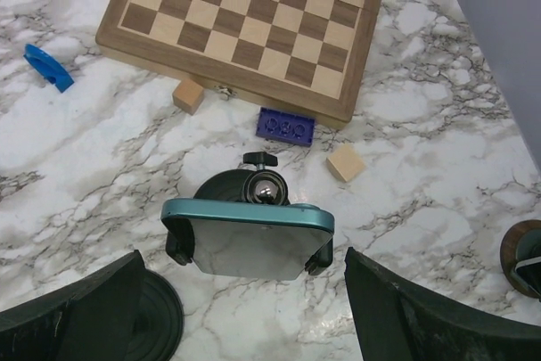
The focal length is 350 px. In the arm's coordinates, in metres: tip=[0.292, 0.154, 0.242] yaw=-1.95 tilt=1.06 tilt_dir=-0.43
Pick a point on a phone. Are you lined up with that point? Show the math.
Phone: at (249, 234)
Spot straight below the gripper: (237, 269)
Error right in the image ≈ 0.003 m
Error up in the image ≈ 0.014 m
Image right, in the arm's axes = (cos(yaw), sin(yaw)) = (cos(-1.95), sin(-1.95)) = (-0.370, -0.929)
Image up, in the arm's axes = (-sin(yaw), cos(yaw)) = (0.929, -0.370)
Move = error right × image right + error up × image up = 0.003 × (-0.370, -0.929) + 0.014 × (0.929, -0.370) = (0.012, -0.008) m
New position = tip + move = (0.292, 0.154) + (0.012, -0.008) = (0.304, 0.146) m
Length of the move = √(0.012² + (-0.008)²) = 0.014 m
Lined up (within 0.02 m)? 0.014 < 0.02, so yes
